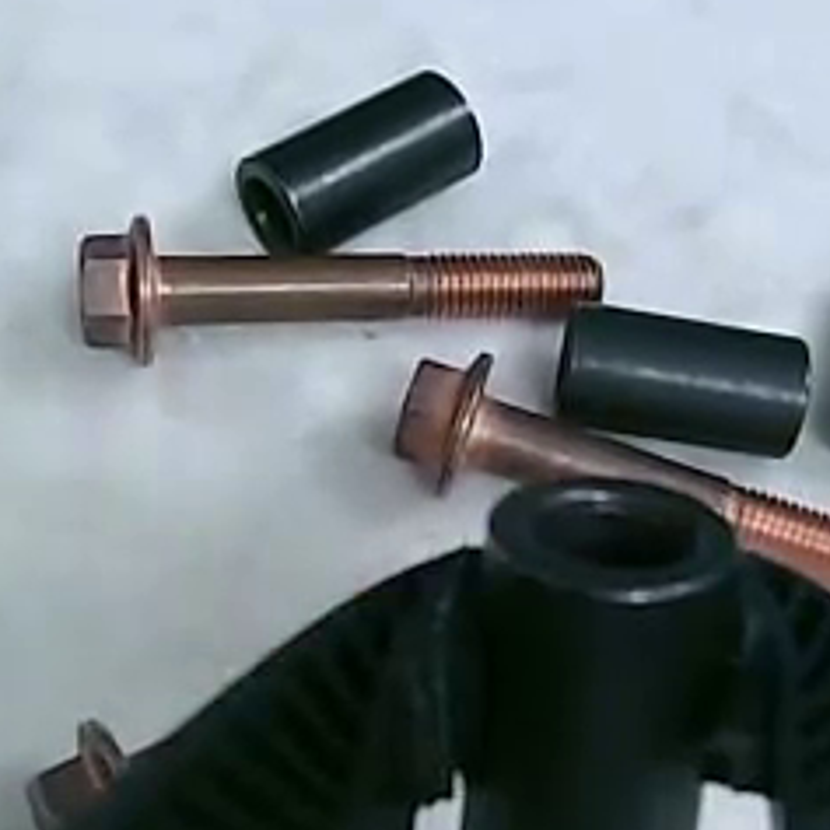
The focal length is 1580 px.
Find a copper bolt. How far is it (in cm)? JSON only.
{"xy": [134, 288], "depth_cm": 20.5}
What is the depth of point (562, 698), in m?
0.119
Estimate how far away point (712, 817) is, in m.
0.193
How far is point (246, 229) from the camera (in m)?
0.231
